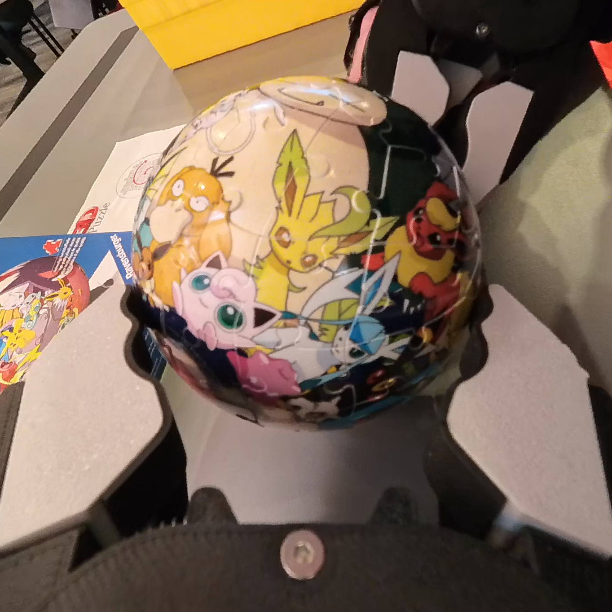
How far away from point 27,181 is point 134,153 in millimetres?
161

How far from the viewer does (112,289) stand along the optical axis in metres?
0.113

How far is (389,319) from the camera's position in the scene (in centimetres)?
9.3

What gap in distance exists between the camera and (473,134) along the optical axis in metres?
0.161

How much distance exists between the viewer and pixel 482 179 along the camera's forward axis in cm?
16.4

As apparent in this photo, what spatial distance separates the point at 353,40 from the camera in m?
0.214

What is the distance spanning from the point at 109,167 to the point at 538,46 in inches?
15.47

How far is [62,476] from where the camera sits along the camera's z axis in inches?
2.46

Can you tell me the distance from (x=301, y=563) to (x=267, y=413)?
0.186 ft

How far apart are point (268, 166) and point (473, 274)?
0.068 metres

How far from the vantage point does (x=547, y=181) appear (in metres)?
0.212

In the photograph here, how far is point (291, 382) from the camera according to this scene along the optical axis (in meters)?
0.097

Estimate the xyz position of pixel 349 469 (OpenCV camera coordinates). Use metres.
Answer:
(0.020, 0.076, 0.168)

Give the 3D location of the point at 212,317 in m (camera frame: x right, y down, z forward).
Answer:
(-0.025, 0.003, 0.094)

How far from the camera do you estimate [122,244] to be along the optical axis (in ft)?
0.753

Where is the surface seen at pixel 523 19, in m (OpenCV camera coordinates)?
(0.091, -0.119, 0.150)

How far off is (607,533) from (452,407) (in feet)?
0.093
